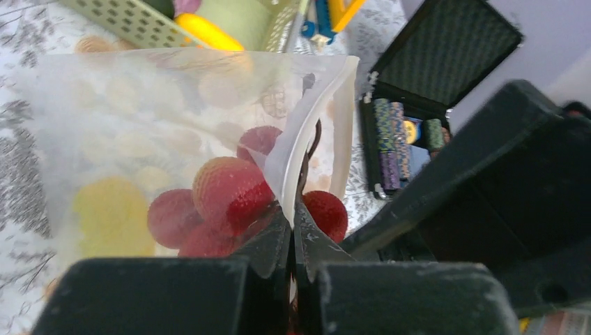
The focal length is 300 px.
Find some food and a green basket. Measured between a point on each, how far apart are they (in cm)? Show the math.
Food: pixel (327, 209), depth ≈ 14.1 cm
Green basket: pixel (128, 17), depth ≈ 31.3 cm
Gap across the image ≈ 26.3 cm
Depth gap = 31.3 - 14.1 = 17.2 cm
Straight-line distance = √(gap across the image² + depth gap²) = √(26.3² + 17.2²) = 31.4 cm
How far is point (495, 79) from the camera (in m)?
0.690
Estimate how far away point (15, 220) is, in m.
0.270
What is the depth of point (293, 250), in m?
0.090
